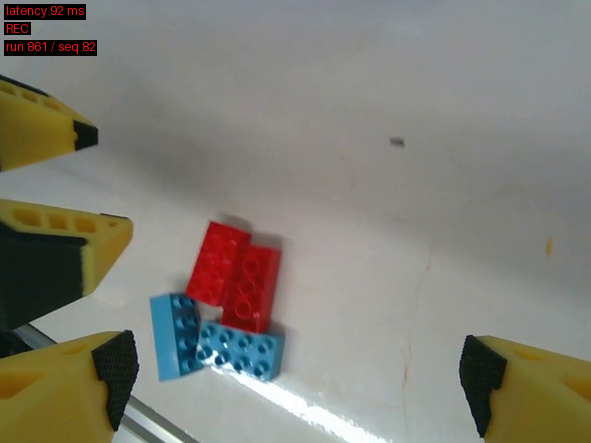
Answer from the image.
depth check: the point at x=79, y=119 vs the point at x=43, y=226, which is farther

point at x=79, y=119

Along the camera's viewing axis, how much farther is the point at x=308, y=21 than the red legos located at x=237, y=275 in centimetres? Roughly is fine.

4

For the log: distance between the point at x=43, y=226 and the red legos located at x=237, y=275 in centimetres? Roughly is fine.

14

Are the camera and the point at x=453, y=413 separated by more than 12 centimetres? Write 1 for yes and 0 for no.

1

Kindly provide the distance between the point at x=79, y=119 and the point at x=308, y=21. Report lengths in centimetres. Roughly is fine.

21

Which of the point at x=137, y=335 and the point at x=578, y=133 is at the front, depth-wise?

point at x=578, y=133

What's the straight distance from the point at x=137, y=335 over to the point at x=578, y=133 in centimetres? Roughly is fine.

37

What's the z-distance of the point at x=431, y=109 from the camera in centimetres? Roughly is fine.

27

